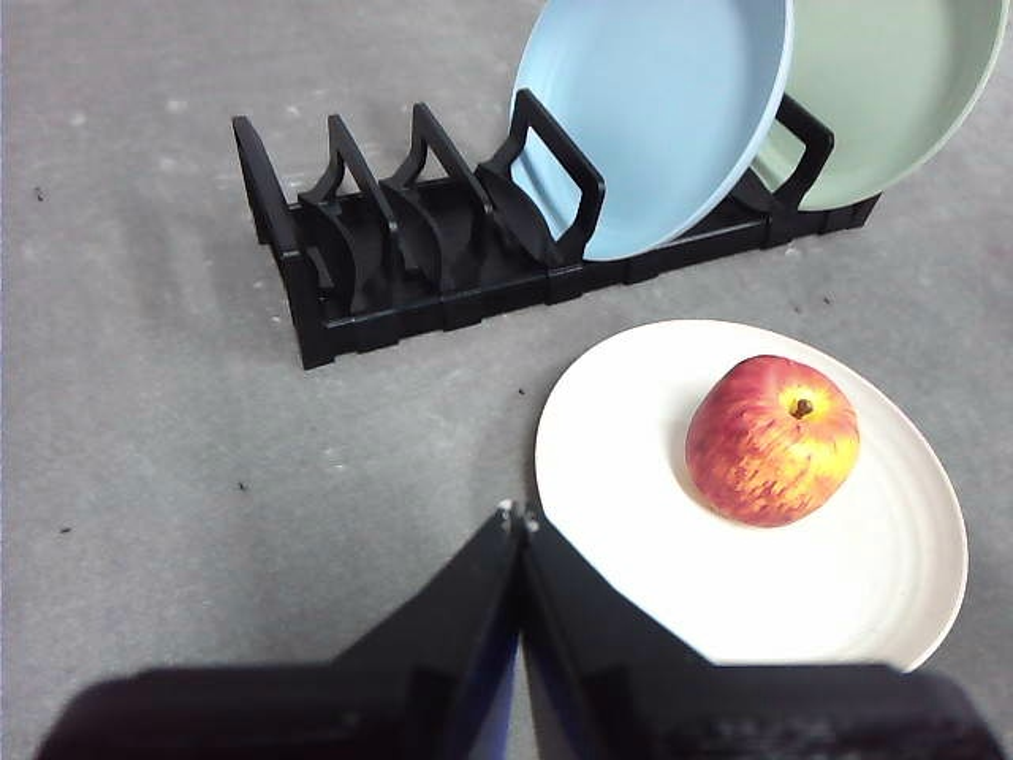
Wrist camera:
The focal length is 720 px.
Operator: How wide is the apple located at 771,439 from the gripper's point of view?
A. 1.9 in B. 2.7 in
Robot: B.
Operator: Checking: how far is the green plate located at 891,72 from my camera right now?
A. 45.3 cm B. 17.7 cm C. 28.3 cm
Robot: A.
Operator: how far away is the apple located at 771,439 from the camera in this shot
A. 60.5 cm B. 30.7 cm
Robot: B.
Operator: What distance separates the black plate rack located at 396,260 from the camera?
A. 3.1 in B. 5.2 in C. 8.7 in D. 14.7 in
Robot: D.
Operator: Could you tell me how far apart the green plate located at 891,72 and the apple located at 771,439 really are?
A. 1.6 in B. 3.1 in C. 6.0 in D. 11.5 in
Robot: D.
